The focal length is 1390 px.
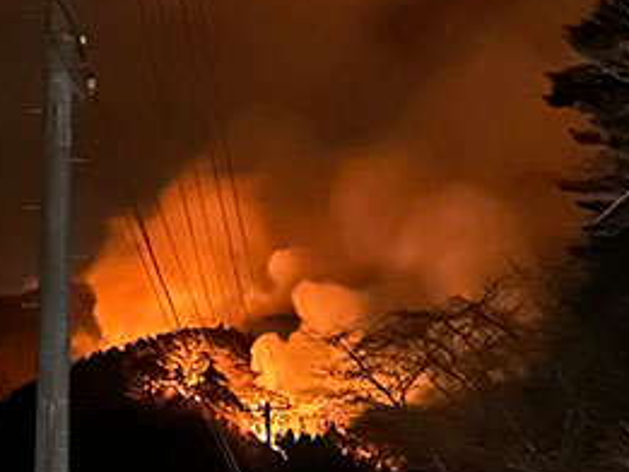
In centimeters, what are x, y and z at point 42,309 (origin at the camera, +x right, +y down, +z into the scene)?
(-233, 63, 1182)

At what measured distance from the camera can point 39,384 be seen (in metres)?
11.7

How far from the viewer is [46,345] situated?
11703 mm

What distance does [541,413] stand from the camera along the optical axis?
1188 inches

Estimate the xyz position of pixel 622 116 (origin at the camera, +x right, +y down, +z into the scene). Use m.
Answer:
(4.17, -1.60, 19.06)

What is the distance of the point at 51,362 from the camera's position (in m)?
11.7

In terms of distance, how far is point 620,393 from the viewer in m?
26.5

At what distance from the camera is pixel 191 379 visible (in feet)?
224

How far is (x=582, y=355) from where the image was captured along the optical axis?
93.6 ft

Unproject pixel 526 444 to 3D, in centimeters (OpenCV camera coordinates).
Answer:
(440, 432, 2866)

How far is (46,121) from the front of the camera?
40.1 feet

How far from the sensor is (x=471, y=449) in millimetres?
31378
